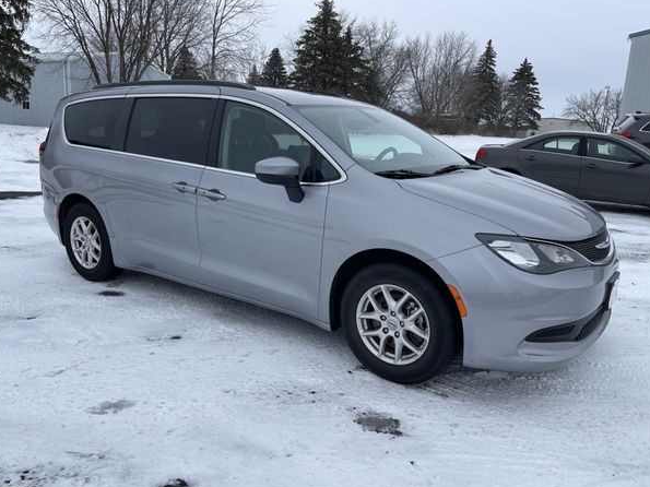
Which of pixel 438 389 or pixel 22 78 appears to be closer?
pixel 438 389

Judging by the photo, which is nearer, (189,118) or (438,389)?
(438,389)

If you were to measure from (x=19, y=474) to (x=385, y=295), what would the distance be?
1980 mm

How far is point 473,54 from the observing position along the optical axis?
68.3 meters

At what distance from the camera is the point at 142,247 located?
15.0ft

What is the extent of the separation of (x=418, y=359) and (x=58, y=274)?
3679 mm

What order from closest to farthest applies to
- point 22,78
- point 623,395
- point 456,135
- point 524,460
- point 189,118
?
point 524,460 < point 623,395 < point 189,118 < point 22,78 < point 456,135

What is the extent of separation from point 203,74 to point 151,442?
3249cm

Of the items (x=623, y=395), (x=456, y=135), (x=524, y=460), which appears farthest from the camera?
(x=456, y=135)

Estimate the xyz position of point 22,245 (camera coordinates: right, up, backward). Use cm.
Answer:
(-338, -2, -644)

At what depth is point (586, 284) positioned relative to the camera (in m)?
3.10

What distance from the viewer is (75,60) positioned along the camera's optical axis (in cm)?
3207

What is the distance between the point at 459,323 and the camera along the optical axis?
125 inches

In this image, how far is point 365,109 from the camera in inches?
180

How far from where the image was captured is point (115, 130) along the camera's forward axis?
4845 mm

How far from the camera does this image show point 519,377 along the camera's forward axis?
3600mm

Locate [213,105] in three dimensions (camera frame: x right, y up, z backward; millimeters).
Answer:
(-808, 1001, -4208)

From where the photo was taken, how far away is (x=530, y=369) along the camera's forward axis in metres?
3.09

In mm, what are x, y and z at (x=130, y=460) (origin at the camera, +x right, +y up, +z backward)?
(-868, -968, -2571)

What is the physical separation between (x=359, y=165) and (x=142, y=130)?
2.06 meters

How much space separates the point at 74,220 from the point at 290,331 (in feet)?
7.72

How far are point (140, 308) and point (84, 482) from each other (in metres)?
2.21

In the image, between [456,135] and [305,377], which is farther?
[456,135]
